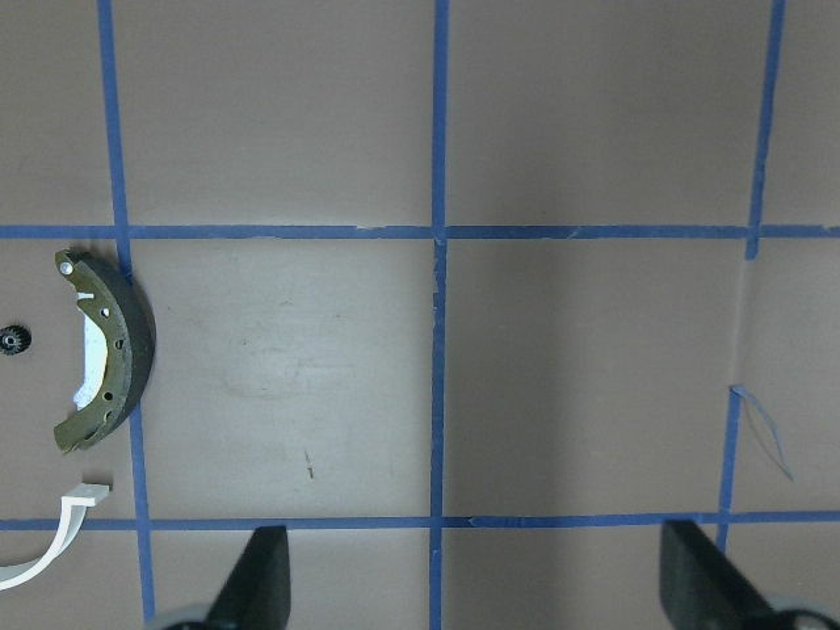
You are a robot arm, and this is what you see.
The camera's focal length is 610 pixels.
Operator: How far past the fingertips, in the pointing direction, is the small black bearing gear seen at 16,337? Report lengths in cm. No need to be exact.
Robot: 30 cm
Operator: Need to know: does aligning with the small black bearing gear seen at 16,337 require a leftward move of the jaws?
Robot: yes
